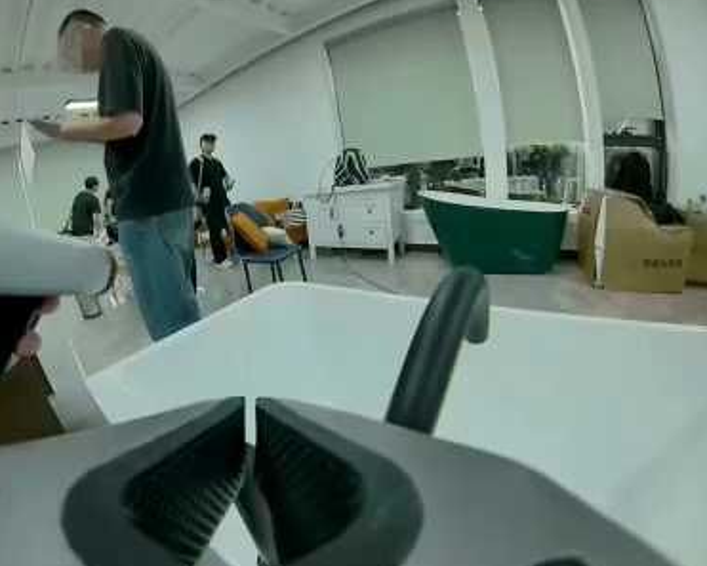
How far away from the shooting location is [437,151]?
2.84 metres

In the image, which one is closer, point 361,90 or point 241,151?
point 361,90

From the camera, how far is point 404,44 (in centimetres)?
246.6

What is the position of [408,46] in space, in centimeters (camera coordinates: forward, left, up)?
(246.0, -72.1, 233.2)

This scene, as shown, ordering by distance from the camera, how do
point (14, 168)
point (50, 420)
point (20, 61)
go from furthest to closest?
point (14, 168), point (20, 61), point (50, 420)

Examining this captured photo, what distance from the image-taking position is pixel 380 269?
8.901 ft

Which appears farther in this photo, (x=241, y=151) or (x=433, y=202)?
(x=241, y=151)

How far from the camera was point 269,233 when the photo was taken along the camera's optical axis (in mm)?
2061

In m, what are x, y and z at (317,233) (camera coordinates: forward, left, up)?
(3.061, 0.375, 0.531)

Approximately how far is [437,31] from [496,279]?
7.760ft

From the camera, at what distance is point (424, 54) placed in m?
2.45

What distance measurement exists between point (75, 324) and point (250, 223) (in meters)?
1.87

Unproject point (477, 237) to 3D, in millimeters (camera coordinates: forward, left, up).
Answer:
(2256, -968, 334)

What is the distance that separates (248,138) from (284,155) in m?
0.67

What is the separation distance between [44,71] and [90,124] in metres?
3.06

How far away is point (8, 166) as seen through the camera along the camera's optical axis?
1949 mm

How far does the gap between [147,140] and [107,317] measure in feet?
6.89

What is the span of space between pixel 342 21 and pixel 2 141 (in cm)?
494.4

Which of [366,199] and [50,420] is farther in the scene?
[366,199]

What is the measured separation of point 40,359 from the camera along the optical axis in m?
1.23

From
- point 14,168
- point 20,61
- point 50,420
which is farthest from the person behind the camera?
point 14,168

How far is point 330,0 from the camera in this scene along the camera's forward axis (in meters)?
2.18

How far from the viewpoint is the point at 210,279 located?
9.329ft
